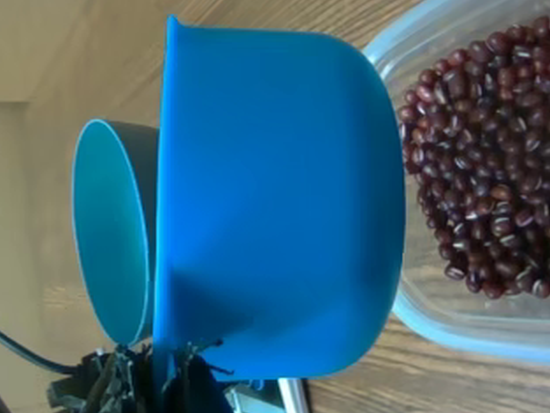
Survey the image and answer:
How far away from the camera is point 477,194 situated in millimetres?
224

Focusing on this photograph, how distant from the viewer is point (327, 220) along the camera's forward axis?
0.097 meters

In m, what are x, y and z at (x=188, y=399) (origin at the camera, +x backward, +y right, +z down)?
(-0.074, -0.011, 0.025)

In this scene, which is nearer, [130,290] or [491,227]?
[491,227]

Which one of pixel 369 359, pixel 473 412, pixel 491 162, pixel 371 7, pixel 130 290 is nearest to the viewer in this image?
pixel 491 162

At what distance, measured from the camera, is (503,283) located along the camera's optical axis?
21.9 centimetres

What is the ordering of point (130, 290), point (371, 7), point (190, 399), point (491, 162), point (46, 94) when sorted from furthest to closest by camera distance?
point (46, 94) → point (130, 290) → point (371, 7) → point (491, 162) → point (190, 399)

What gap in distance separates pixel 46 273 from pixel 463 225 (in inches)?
36.98

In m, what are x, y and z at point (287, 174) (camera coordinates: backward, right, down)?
(-0.095, 0.002, -0.005)

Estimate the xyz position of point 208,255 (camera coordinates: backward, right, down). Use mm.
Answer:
(-90, -11, 8)

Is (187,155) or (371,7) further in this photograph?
(371,7)

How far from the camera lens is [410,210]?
0.815 ft

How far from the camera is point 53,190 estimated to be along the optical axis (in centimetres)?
92.3

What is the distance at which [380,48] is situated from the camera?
214 millimetres

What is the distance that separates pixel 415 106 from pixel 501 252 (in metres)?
0.061

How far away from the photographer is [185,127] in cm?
9.2

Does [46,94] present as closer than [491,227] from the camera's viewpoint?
No

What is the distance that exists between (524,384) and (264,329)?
0.682 feet

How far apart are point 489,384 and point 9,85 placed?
898 millimetres

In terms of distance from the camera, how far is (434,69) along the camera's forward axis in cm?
22.3

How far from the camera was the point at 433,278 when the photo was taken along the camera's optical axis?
24.4 cm
